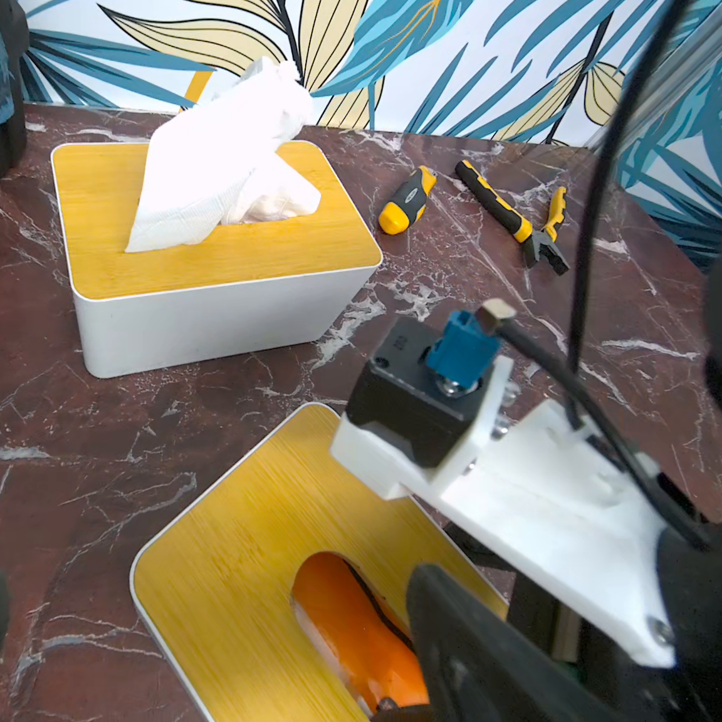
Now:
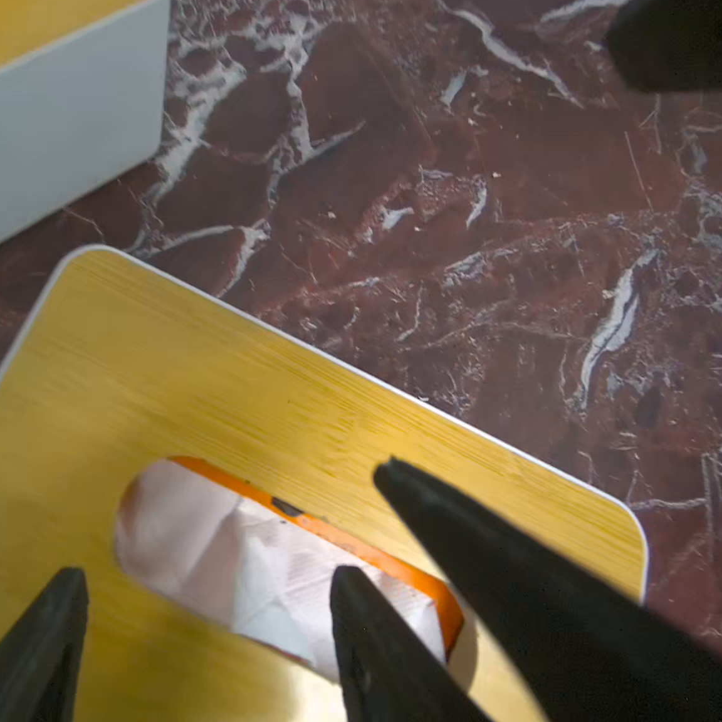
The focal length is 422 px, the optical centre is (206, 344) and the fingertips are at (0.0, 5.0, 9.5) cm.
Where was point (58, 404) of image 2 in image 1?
[279, 482]
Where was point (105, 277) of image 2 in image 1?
[324, 424]
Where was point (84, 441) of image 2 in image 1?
[286, 510]
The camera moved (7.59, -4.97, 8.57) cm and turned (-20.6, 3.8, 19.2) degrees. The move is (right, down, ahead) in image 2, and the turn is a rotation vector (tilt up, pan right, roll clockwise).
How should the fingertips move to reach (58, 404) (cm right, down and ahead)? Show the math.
Same point in image 1: (279, 482)
Lens distortion: small
Corrected for the turn = (279, 482) rotated by (20.6, -3.8, -19.2) degrees = (263, 303)
Shift in x = 263 - 58 = 205 px
Pixels from centre = 263 - 206 = 57 px
Depth = (focal length * move right - pixels from centre * move ahead) / shift = (422 * 7.59 - 57 * 8.57) / 205 = (3202.98 - 488.49) / 205 = 2714.49 / 205 = 13.2 cm
Right of the camera ~ -4.6 cm
Down from the camera ~ 1.7 cm
Offset = (right, down, depth) - fingertips = (-4.6, 1.7, 13.2) - (0.0, 5.0, 9.5) = (-4.6, -3.3, 3.7) cm
Is that point where the fingertips would close? no
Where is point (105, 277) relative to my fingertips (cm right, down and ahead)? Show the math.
Same point in image 1: (324, 424)
Lens distortion: small
Corrected for the turn = (324, 424) rotated by (20.6, -3.8, -19.2) degrees = (290, 235)
Shift in x = 290 - 105 = 185 px
Pixels from centre = 290 - 206 = 84 px
Depth = (focal length * move right - pixels from centre * move ahead) / shift = (422 * 7.59 - 84 * 8.57) / 185 = (3202.98 - 719.88) / 185 = 2483.1 / 185 = 13.4 cm
Right of the camera = (x - centre x) * depth / focal length = (105 - 206) * 13.4 / 422 = -3.2 cm
Down from the camera = (y - centre y) * depth / focal length = (277 - 344) * 13.4 / 422 = -2.1 cm
Offset = (right, down, depth) - fingertips = (-3.2, -2.1, 13.4) - (0.0, 5.0, 9.5) = (-3.2, -7.1, 3.9) cm
Is that point where the fingertips would close? no
